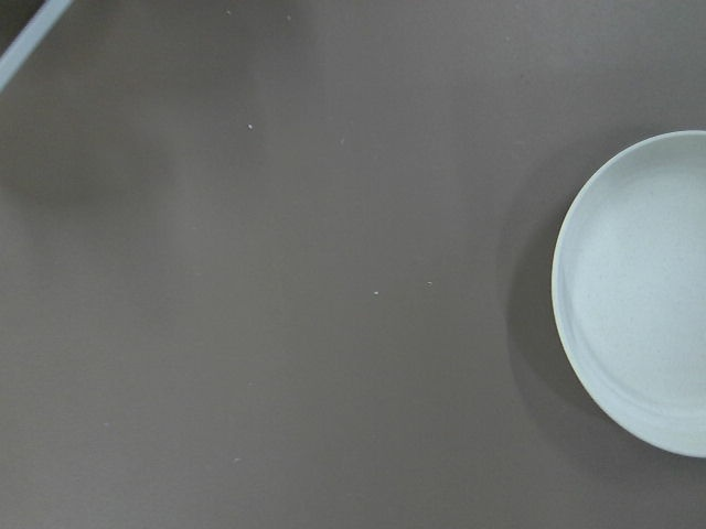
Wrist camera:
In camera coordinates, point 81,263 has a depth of 32 cm.
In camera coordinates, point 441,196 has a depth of 33 cm.
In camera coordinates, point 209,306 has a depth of 32 cm.
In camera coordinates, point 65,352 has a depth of 31 cm.
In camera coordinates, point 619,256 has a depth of 34 cm.
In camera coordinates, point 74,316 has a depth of 31 cm.
